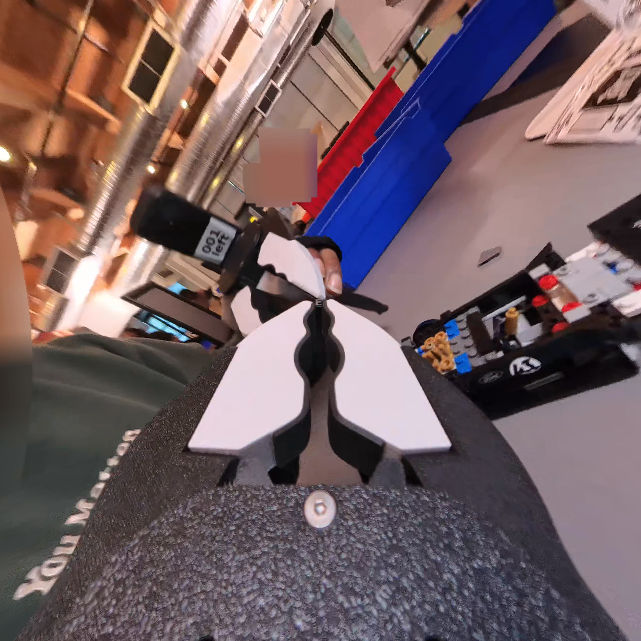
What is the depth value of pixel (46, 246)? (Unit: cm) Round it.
Around 374 cm.
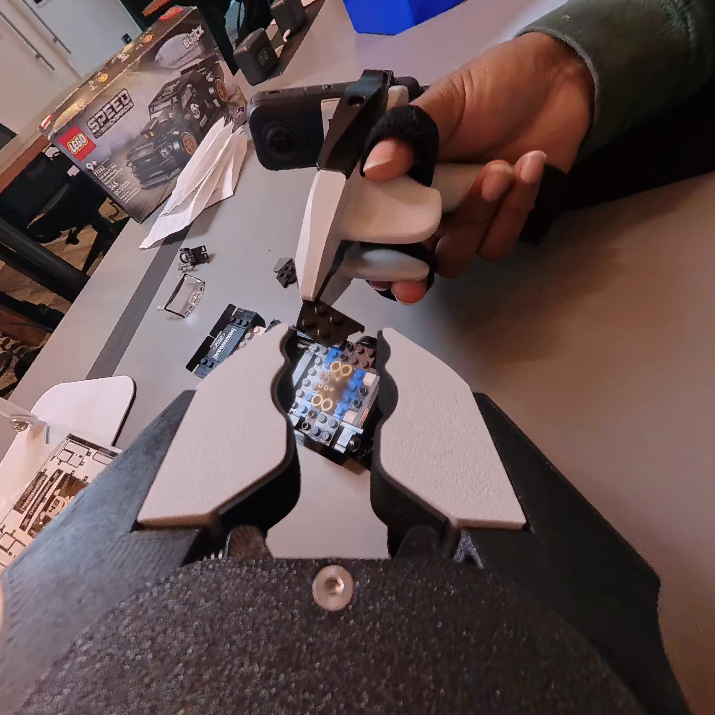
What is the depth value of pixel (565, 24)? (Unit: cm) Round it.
Around 17 cm.
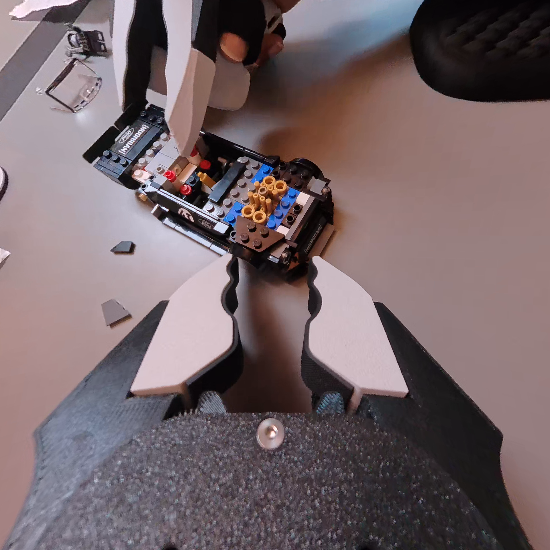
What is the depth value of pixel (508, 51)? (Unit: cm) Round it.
Around 17 cm.
